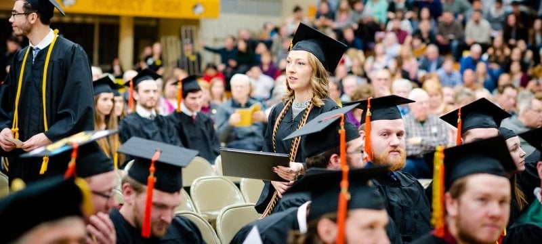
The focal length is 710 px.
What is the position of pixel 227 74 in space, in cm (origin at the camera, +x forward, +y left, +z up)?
(1486, 91, 101)

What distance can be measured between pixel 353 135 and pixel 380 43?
37.1 feet

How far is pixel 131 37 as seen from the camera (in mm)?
16984

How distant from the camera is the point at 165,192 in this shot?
134 inches

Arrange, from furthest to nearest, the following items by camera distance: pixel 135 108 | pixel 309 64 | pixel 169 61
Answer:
pixel 169 61 > pixel 135 108 > pixel 309 64

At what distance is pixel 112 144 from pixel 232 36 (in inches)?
383

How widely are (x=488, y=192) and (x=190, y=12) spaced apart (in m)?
14.4

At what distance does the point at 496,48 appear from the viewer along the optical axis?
49.9 feet

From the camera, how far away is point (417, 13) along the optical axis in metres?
17.3

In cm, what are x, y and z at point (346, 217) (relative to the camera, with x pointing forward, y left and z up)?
(310, -33, -42)

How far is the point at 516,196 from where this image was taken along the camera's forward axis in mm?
5207

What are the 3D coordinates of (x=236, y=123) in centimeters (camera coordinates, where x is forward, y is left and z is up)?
(966, 48, -1)

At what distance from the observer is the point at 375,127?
4.88m

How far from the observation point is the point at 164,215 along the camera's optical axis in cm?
336

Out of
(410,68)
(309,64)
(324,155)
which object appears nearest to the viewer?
(324,155)

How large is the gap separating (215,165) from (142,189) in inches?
174

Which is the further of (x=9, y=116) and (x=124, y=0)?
(x=124, y=0)

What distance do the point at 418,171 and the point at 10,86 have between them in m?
4.91

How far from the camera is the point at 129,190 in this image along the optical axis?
345 centimetres

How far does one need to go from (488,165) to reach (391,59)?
439 inches

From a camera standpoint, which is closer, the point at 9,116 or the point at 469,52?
the point at 9,116

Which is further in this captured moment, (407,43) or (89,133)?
(407,43)

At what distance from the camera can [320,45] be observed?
16.5ft
